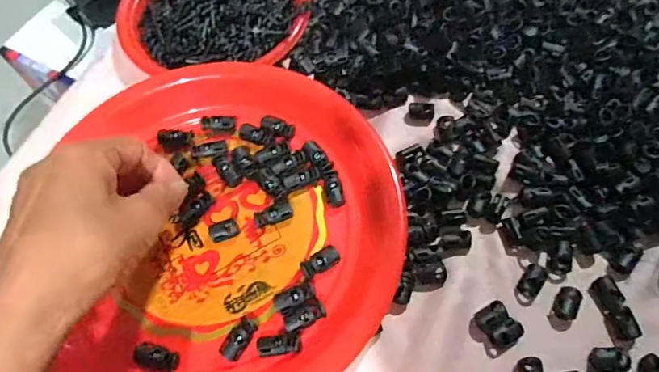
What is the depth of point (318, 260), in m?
0.316
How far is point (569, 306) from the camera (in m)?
0.298
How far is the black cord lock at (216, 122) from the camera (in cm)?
37.4
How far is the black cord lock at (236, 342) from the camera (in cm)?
29.9
